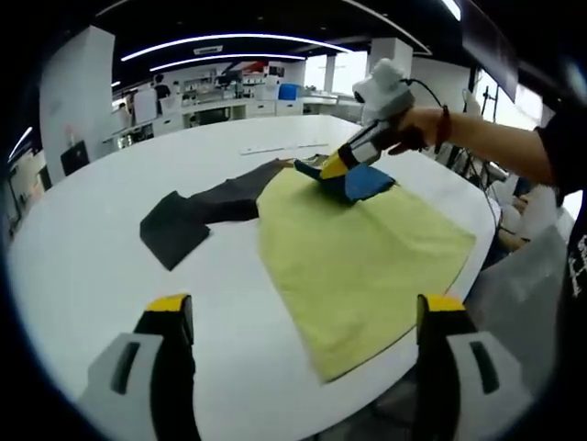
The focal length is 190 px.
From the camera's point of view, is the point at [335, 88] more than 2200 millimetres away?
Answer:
Yep.
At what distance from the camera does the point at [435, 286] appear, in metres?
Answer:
Along the camera's viewing axis, the point at [435, 286] is 0.204 metres out.
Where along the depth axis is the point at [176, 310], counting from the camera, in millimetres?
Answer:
The z-distance from the camera to the point at [176, 310] is 76 millimetres.
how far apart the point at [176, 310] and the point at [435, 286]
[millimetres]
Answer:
Straight-line distance, the point at [176, 310] to the point at [435, 286]: 278 millimetres.
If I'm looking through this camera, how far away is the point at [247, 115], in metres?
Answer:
Seen from the camera, the point at [247, 115] lies at a depth of 2.099 metres.
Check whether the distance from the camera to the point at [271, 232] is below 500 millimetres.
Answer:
Yep.
